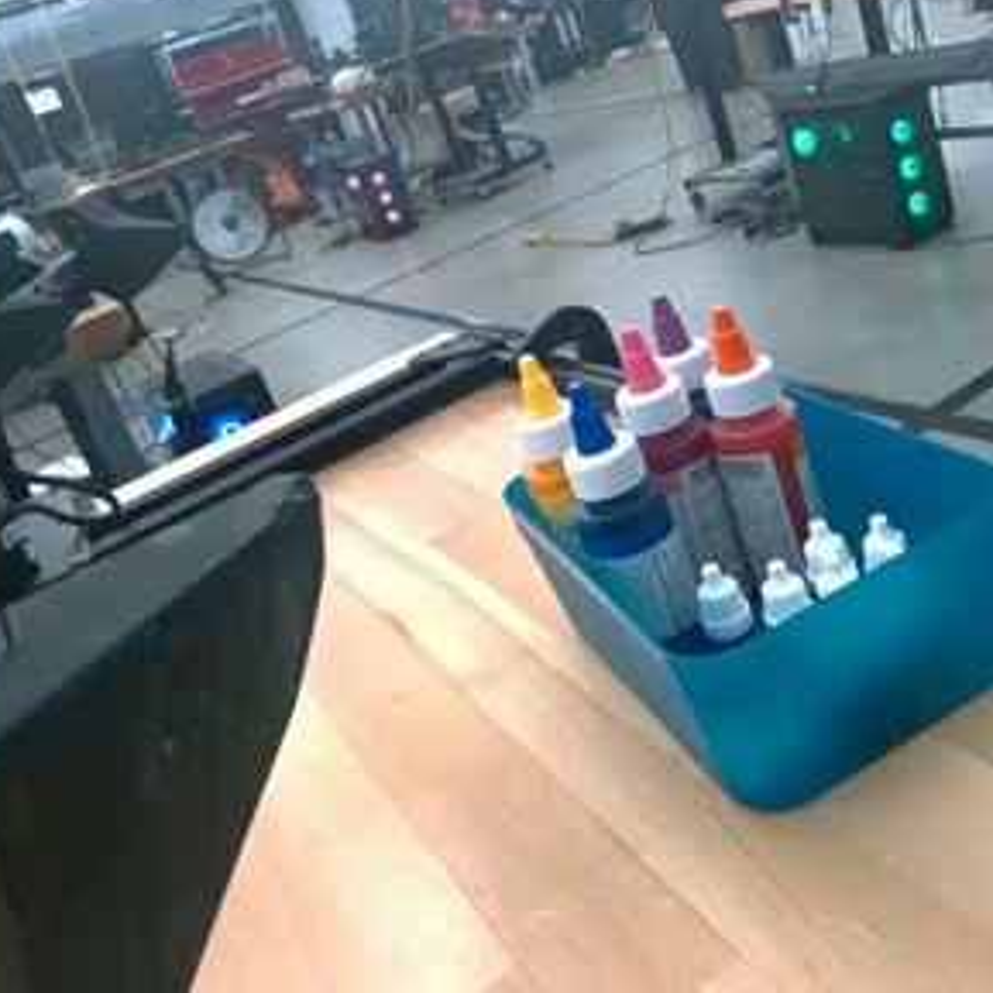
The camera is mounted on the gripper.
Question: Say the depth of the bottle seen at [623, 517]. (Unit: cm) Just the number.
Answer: 37.6

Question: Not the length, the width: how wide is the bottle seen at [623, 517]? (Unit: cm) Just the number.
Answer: 3.0

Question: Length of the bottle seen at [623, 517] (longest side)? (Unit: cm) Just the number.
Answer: 8.0

